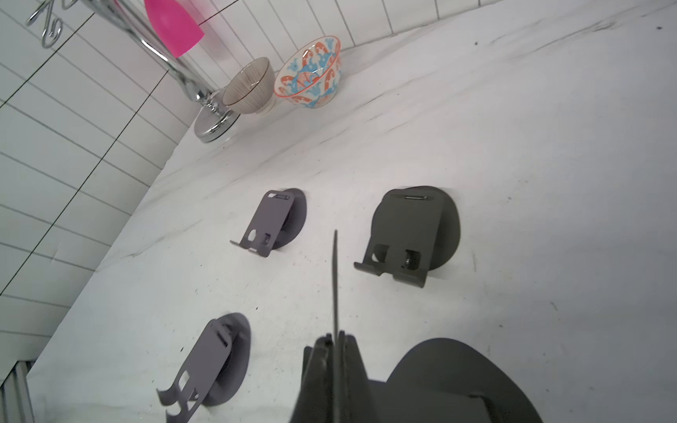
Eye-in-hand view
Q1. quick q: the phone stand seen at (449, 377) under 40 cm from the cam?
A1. yep

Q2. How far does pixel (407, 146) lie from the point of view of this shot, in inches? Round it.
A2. Somewhere near 12 in.

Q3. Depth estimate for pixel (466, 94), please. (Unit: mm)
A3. Looks like 295 mm.

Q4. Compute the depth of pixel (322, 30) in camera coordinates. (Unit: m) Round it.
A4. Pixel (322, 30) sits about 0.50 m away.

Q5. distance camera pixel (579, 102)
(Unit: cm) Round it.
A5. It's 23 cm away.

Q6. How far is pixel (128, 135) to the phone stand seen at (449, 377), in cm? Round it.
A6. roughly 82 cm

